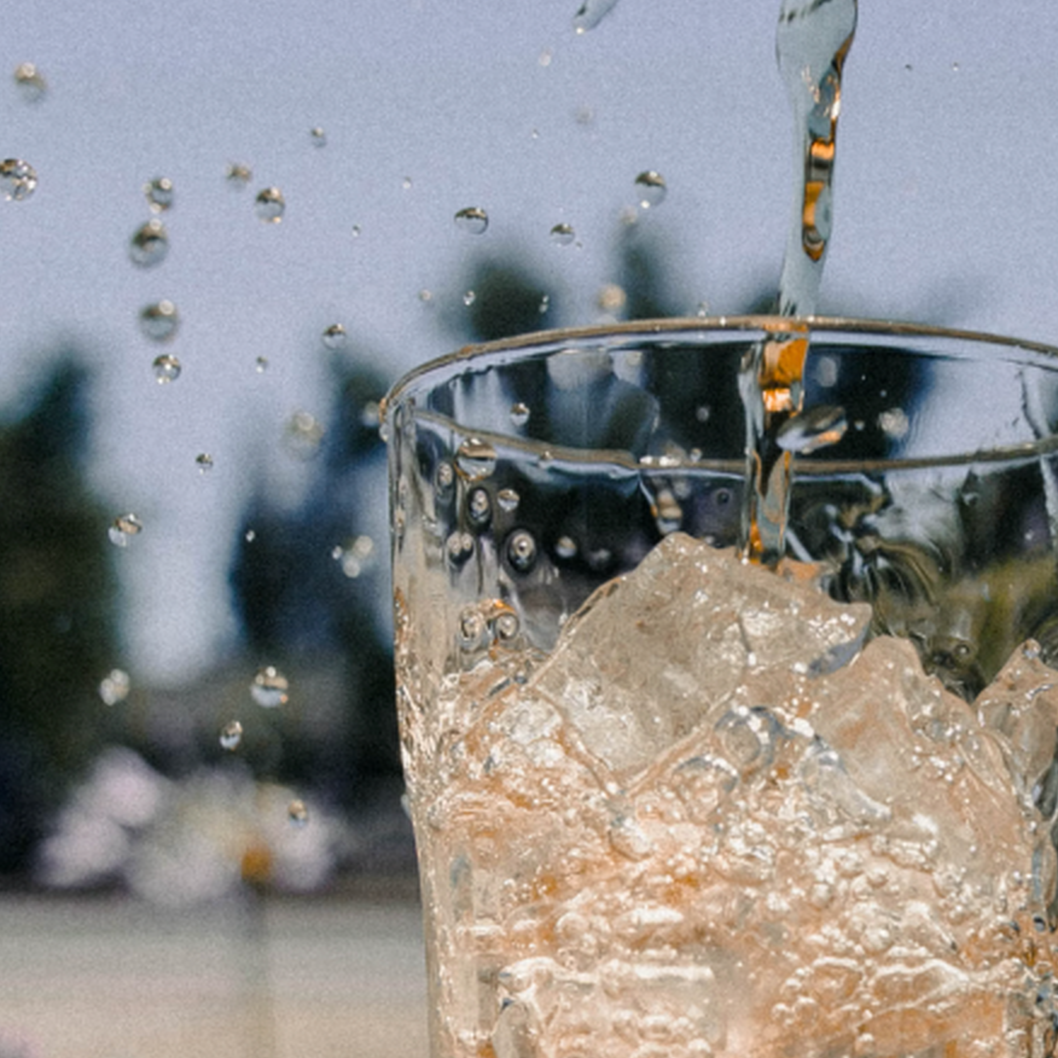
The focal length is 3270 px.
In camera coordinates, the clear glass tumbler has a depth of 13.5 in.
